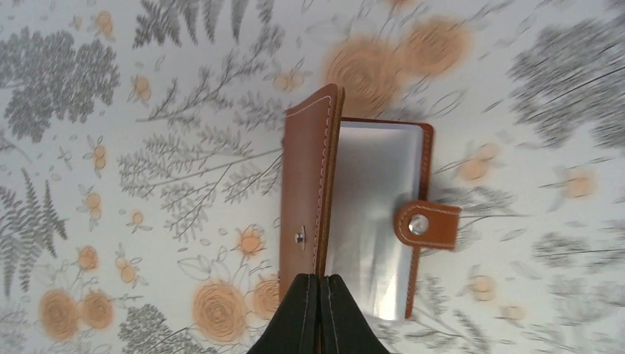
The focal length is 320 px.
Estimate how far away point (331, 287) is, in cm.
8.1
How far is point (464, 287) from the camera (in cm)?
16.9
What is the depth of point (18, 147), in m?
0.257
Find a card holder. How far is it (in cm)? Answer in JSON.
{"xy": [361, 219], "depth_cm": 15.4}
